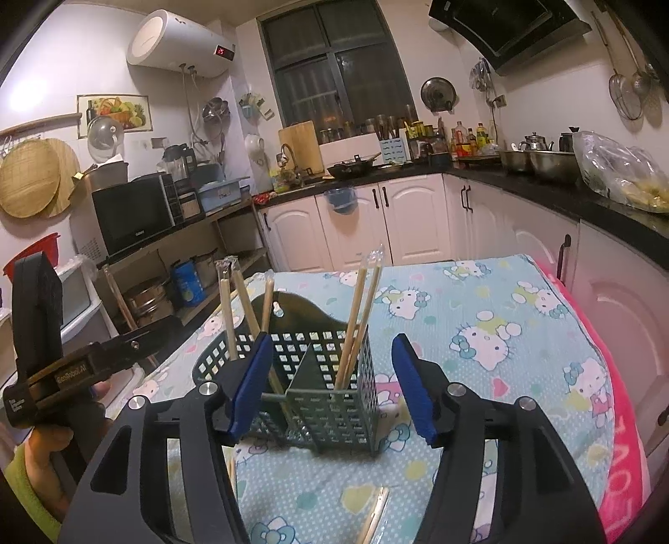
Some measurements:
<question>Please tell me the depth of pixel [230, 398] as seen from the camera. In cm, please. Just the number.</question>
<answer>7.2</answer>
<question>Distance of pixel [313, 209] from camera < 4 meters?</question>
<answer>yes</answer>
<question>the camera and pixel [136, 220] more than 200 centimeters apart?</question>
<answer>no</answer>
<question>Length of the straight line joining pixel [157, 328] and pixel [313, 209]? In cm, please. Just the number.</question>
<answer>155.6</answer>
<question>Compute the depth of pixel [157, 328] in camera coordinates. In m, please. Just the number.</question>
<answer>0.157</answer>
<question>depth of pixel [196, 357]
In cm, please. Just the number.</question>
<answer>44.4</answer>
